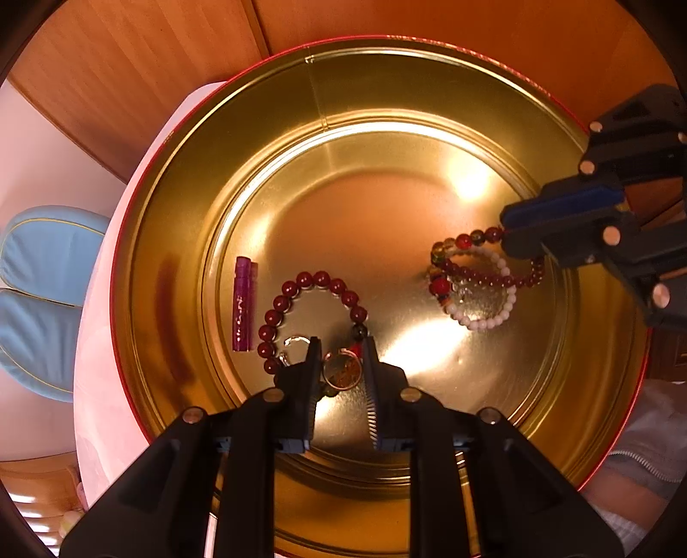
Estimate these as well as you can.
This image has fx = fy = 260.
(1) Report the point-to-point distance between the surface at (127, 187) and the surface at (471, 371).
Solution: Roughly 35.6 centimeters.
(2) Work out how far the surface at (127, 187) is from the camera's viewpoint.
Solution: Roughly 20.4 centimeters.
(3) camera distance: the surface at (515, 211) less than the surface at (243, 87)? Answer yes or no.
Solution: Yes.
